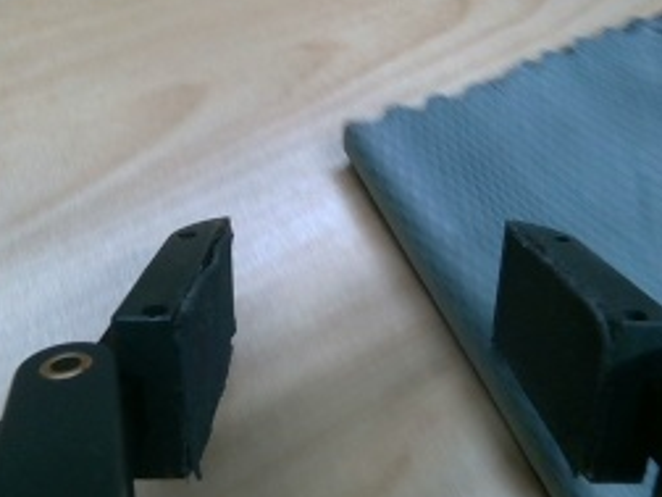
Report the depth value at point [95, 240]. 11.4 cm
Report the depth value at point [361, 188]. 13.2 cm
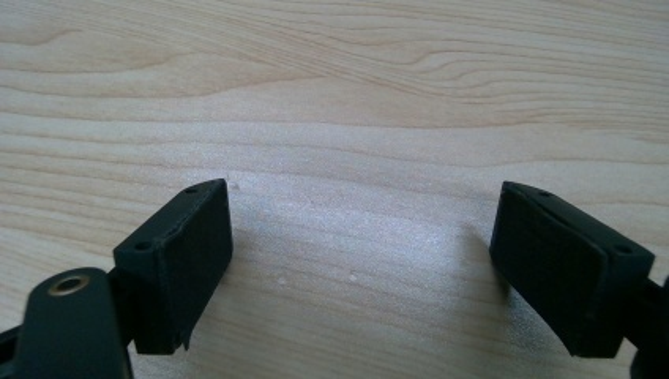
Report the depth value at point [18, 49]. 14.0 cm
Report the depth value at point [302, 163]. 11.6 cm
